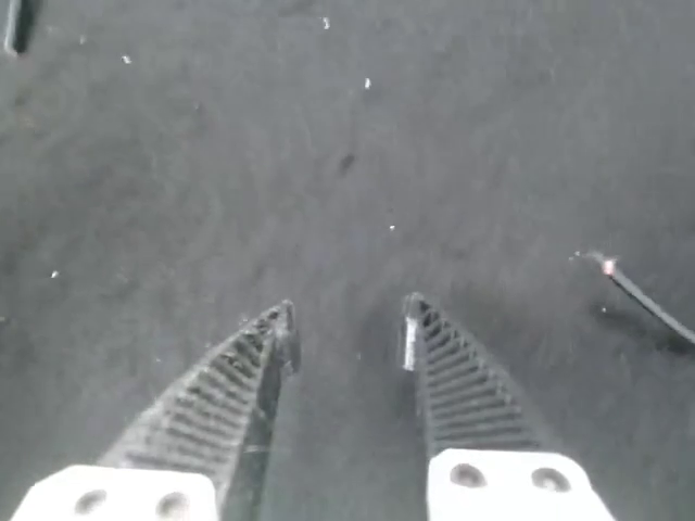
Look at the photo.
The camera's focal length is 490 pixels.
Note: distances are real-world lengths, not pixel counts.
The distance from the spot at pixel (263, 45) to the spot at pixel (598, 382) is 147 millimetres.
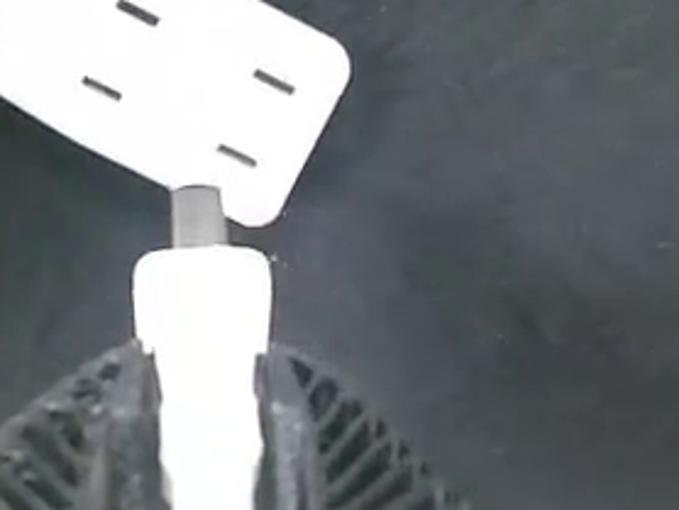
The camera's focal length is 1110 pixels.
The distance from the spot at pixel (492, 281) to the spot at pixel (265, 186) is 45 millimetres.
